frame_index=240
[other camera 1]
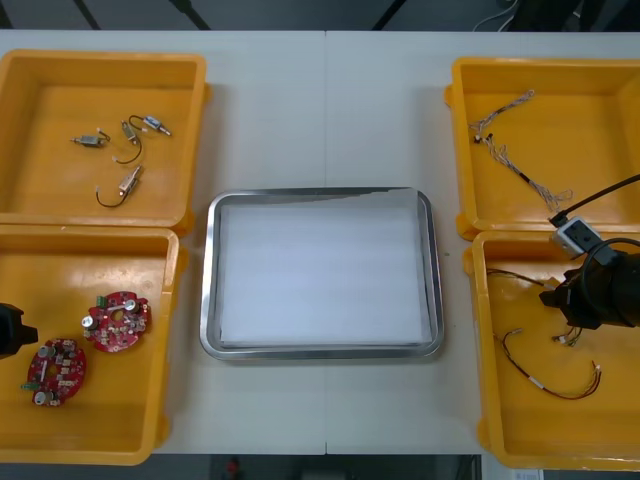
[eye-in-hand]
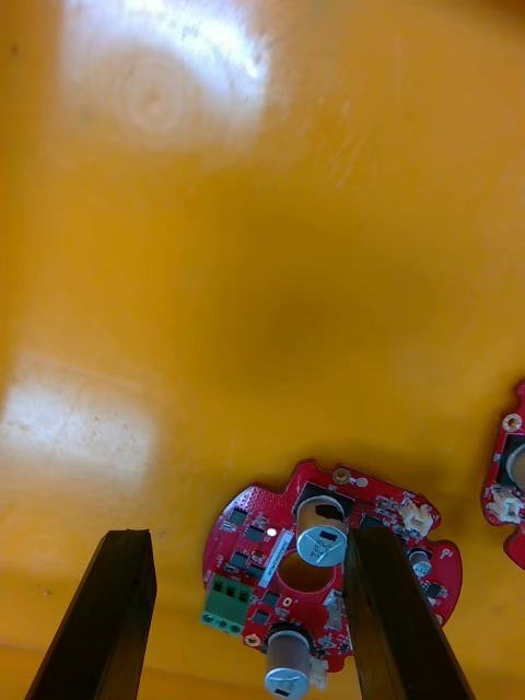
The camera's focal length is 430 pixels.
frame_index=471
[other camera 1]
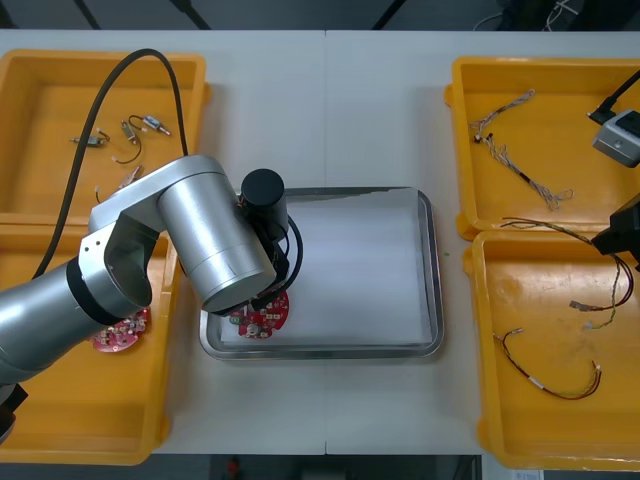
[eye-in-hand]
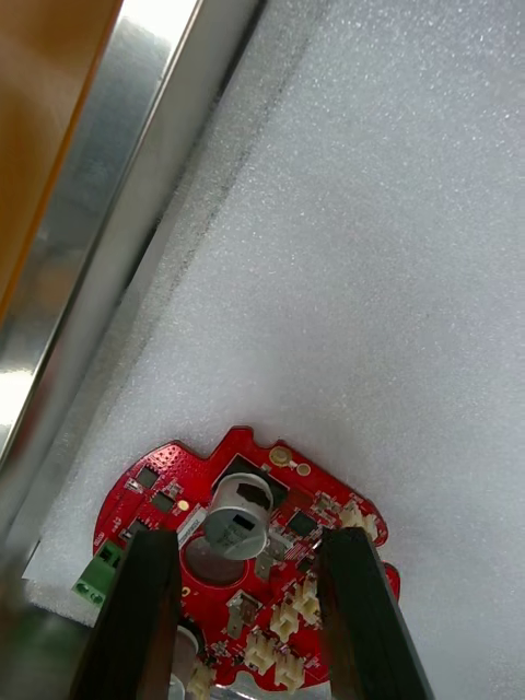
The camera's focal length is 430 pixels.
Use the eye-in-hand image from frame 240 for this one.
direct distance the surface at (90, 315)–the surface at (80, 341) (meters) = 0.009
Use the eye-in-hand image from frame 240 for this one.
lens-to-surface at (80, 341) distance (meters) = 0.127
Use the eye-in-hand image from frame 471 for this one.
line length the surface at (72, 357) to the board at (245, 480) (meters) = 0.053
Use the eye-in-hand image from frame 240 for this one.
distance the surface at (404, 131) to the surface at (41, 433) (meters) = 0.139
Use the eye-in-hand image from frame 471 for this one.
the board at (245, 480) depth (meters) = 0.111
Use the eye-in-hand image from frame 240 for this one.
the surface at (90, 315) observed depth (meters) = 0.124
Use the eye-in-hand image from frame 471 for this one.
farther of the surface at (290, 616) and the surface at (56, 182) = surface at (290, 616)
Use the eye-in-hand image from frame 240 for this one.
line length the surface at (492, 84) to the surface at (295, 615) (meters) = 0.182
